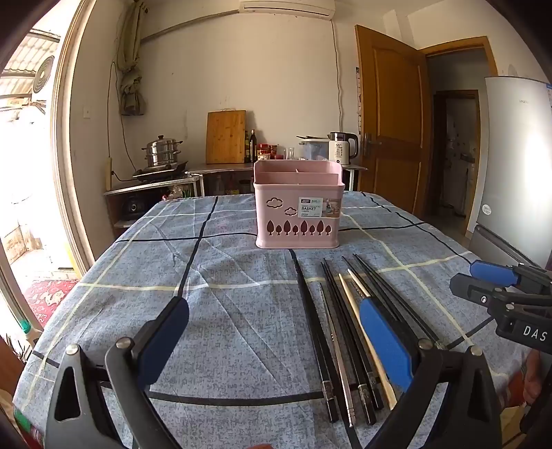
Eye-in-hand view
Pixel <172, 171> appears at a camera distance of 46.6 inches.
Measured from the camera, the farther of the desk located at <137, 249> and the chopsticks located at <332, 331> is the desk.
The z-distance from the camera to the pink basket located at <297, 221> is 13.5 inches.
